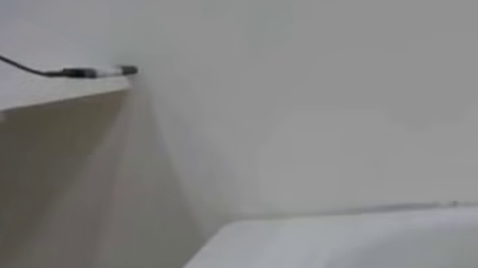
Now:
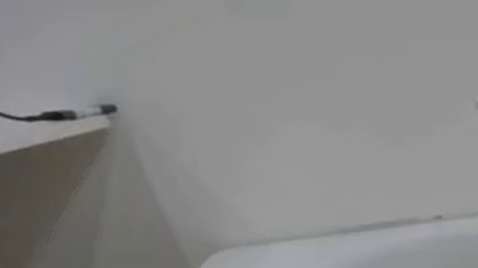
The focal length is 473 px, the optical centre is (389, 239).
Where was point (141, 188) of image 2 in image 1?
[158, 153]
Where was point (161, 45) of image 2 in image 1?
[186, 7]
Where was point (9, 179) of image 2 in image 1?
[26, 136]
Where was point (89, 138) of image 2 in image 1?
[108, 97]
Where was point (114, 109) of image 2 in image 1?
[134, 71]
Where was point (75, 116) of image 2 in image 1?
[95, 75]
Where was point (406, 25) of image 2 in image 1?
[438, 2]
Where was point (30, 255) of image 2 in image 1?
[44, 214]
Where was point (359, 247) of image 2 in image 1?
[374, 227]
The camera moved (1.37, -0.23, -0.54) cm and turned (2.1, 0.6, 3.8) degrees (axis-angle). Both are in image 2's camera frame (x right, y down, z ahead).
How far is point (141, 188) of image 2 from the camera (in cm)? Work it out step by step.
Same point in image 1: (158, 153)
Lens distortion: small
Corrected for the turn = (158, 153) rotated by (-2.1, -0.6, -3.8) degrees = (148, 186)
Parallax in x = 148 − 141 = 7 px, too small to triangulate
Depth ≈ 65.8 cm
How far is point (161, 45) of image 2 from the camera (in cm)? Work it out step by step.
Same point in image 1: (186, 7)
Lens distortion: small
Corrected for the turn = (186, 7) rotated by (-2.1, -0.6, -3.8) degrees = (169, 41)
Parallax in x = 169 − 161 = 8 px, too small to triangulate
Depth ≈ 59.2 cm
